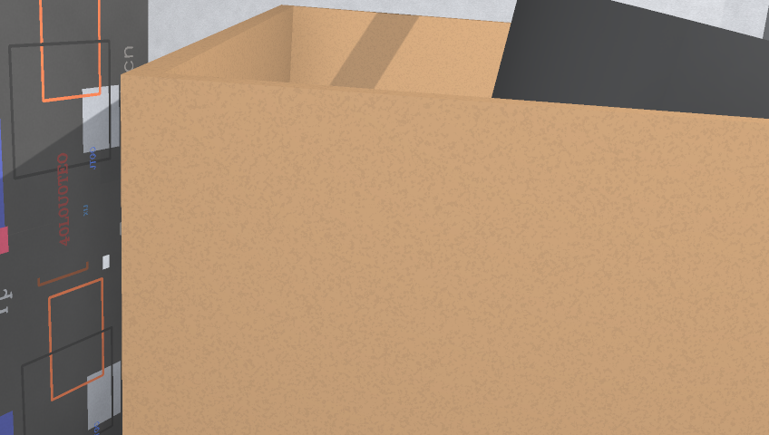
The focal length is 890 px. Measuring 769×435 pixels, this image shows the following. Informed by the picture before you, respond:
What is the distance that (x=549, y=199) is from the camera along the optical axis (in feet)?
0.81

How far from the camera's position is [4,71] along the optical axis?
290 millimetres

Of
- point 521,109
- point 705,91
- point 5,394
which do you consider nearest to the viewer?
point 521,109

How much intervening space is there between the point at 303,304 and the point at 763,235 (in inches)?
5.13

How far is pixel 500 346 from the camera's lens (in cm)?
25.8

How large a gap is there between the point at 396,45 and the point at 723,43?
14.47 inches

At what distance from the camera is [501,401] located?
263 millimetres

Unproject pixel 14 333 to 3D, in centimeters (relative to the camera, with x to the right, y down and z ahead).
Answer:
(-13.1, 4.1, 31.5)

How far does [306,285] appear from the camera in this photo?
0.25 metres

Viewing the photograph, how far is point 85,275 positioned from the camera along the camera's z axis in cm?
34.1

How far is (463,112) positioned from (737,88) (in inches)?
3.65

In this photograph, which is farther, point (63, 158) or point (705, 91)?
point (63, 158)

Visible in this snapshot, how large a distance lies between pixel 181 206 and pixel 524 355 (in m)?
0.11

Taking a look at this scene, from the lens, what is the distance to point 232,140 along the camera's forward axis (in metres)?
0.24

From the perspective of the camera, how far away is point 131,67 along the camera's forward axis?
0.34 metres

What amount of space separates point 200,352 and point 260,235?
0.04 m

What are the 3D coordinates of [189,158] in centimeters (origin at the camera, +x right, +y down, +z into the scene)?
(-5.3, -1.6, 24.2)

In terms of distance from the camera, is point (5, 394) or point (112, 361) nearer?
point (5, 394)

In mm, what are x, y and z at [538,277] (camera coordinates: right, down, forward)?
(43, 17, 252)

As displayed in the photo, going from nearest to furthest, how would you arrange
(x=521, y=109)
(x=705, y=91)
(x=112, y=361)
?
1. (x=521, y=109)
2. (x=705, y=91)
3. (x=112, y=361)

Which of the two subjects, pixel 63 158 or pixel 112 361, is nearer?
pixel 63 158

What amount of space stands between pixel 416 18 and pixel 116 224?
1.065ft

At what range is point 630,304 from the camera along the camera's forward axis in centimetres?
25.4
